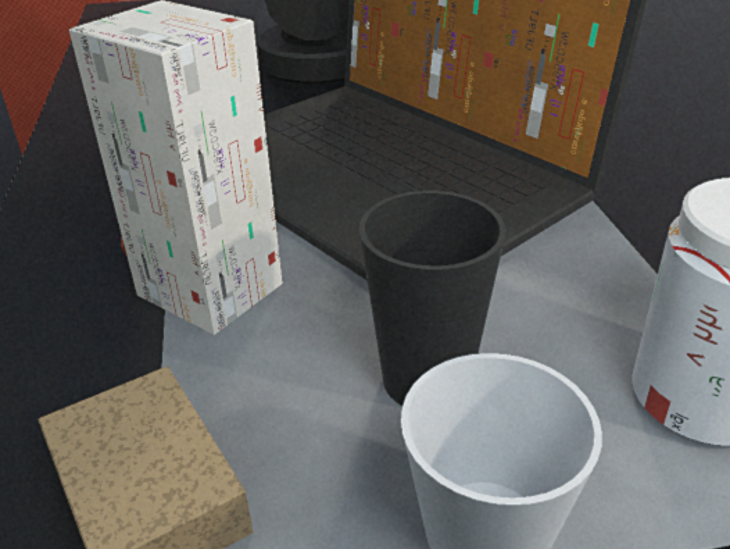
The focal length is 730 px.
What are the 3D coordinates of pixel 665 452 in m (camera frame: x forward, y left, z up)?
(0.400, -0.166, -0.098)

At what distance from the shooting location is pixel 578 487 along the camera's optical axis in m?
0.291

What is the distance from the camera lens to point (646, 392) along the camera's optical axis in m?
0.414

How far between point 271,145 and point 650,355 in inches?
16.37

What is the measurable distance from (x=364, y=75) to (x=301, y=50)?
10.4 cm

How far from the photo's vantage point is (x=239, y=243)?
0.479 meters

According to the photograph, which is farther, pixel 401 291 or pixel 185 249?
pixel 185 249

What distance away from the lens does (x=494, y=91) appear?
2.150 ft

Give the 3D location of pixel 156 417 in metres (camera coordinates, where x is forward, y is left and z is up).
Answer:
(0.386, 0.110, -0.075)

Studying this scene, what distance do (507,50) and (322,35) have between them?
0.271m

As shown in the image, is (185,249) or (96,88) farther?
(185,249)

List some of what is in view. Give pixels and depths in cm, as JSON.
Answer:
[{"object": "cup", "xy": [429, 296], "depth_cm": 36.6}, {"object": "box", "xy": [185, 156], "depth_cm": 41.4}]

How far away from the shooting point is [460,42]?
2.191 ft

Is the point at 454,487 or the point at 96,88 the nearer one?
the point at 454,487

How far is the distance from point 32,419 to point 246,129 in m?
0.213

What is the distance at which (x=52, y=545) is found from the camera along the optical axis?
0.366 m

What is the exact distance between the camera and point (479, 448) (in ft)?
1.222

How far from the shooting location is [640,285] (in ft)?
1.712
